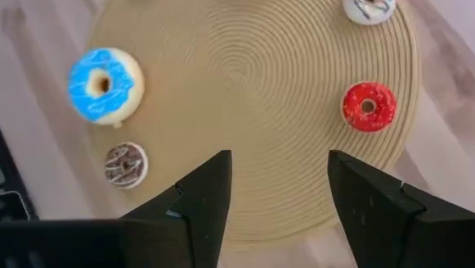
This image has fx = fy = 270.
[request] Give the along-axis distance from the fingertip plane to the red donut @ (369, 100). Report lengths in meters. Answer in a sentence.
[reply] To be level with the red donut @ (369, 100), the gripper must still advance 0.142 meters.
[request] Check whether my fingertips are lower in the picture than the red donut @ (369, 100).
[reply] Yes.
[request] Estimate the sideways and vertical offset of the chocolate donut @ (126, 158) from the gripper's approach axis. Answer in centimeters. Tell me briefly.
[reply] Move 15.4 centimeters to the left and 8.2 centimeters down.
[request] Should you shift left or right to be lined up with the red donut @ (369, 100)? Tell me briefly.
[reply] The red donut @ (369, 100) is positioned to the gripper's right.
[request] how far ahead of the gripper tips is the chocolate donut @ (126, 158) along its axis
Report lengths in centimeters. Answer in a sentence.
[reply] Depth-wise, along the approach, the chocolate donut @ (126, 158) lies in front of the fingers by 15.4 centimeters.
